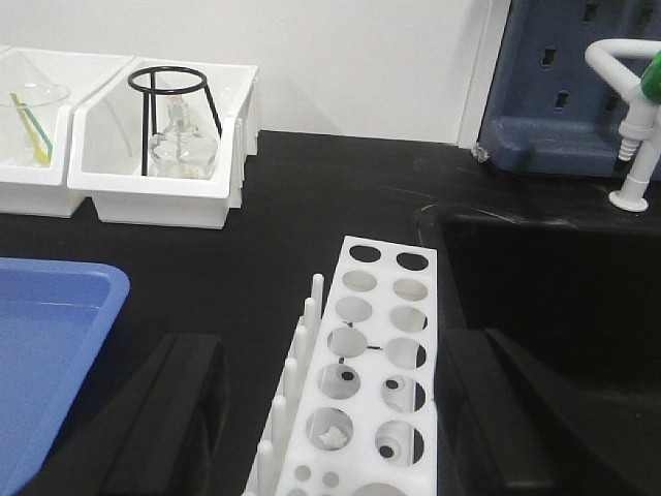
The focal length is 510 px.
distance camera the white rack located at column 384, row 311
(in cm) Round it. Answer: 31
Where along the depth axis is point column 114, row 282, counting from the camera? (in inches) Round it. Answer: 16
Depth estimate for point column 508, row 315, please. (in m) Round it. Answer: 0.67
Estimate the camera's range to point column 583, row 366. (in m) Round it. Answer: 0.71
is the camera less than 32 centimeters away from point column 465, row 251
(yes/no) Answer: No
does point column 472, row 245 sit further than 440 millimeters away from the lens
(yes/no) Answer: Yes
